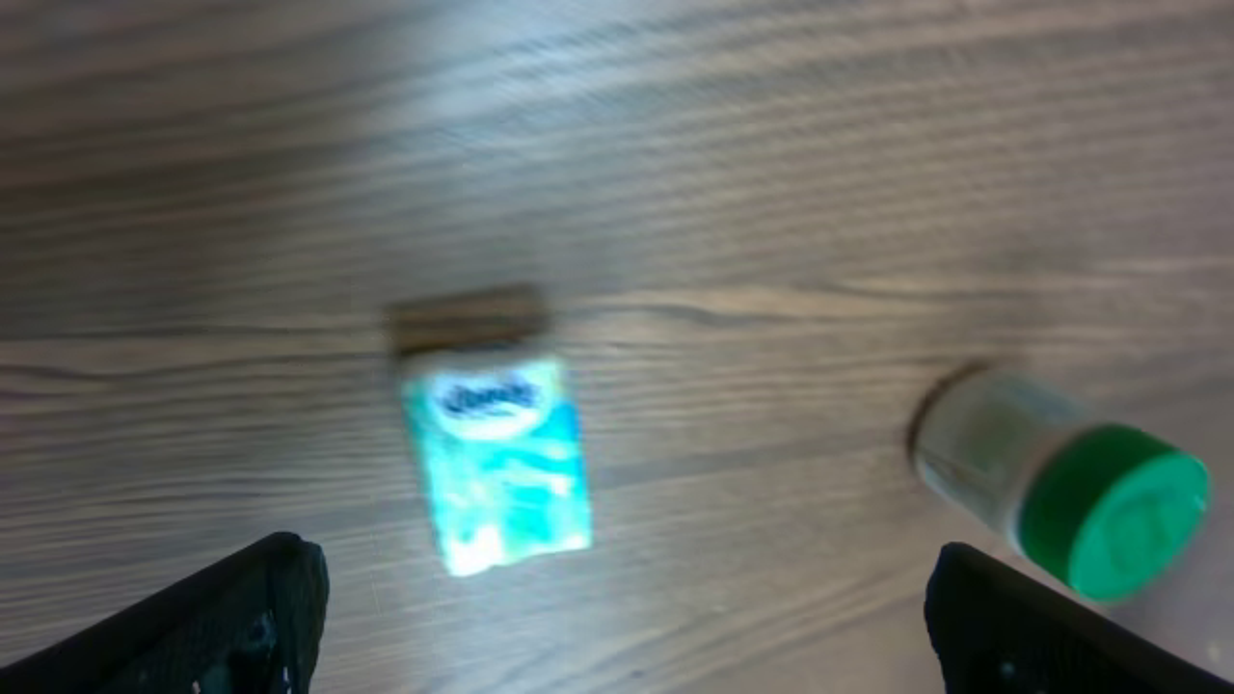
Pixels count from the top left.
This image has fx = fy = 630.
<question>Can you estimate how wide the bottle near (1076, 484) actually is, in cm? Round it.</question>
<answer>6</answer>
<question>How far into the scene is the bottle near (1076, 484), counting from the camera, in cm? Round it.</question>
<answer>23</answer>
